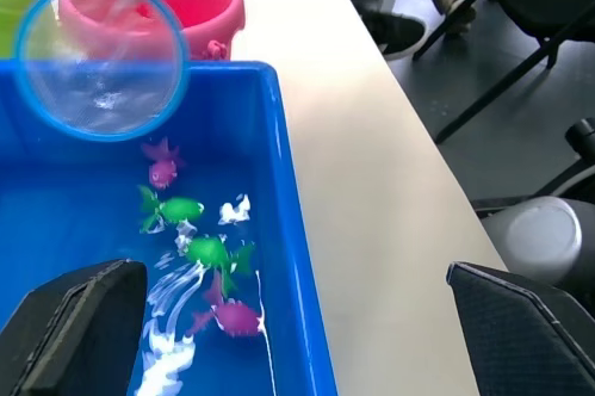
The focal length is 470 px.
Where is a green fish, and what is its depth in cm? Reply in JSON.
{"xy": [175, 209], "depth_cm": 25.9}
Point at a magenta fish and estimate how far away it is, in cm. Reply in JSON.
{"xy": [165, 158], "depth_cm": 27.4}
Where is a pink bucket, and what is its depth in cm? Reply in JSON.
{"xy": [208, 23], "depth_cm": 26.8}
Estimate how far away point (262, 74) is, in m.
0.248
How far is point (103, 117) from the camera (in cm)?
20.7
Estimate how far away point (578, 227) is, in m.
0.364
